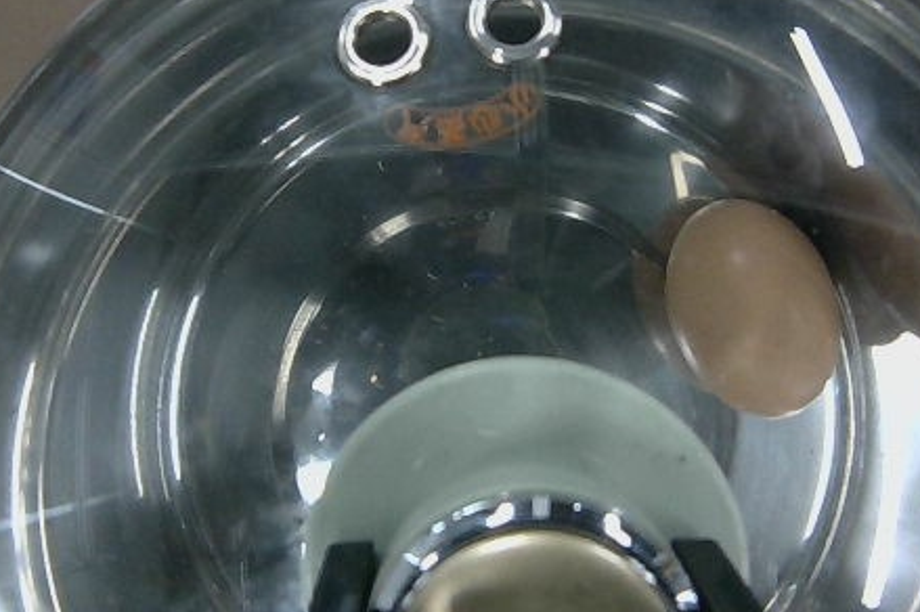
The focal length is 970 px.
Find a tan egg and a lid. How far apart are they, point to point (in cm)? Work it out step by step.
Tan egg: pixel (753, 315), depth ~ 24.3 cm
Lid: pixel (399, 128), depth ~ 25.0 cm
Offset in the image plane ~ 10.1 cm
Depth offset = 25.0 - 24.3 = 0.7 cm
Distance = sqrt(offset in the image plane**2 + depth offset**2) = sqrt(10.1**2 + 0.7**2) = 10.1 cm
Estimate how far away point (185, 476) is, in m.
0.256
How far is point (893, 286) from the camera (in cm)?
23.5
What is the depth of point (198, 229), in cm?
23.9
